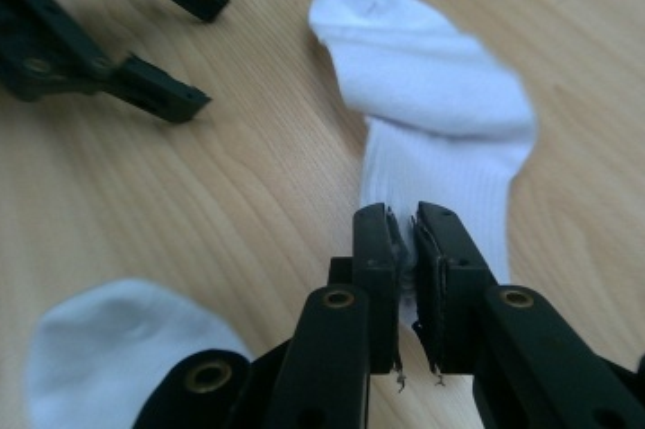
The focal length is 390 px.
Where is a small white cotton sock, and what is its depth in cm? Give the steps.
Position in the image: (112, 338)
Endpoints: (28, 404), (196, 306)
Size in pixels = sqrt((196 - 28)**2 + (404 - 306)**2) = 194 px
Real size ~ 7.0 cm
Depth = focal length * real size / size in pixels = 390 * 7.0 / 194 = 14.1 cm
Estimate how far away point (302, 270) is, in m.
0.170
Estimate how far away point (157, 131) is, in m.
0.201
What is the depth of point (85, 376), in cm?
14.6
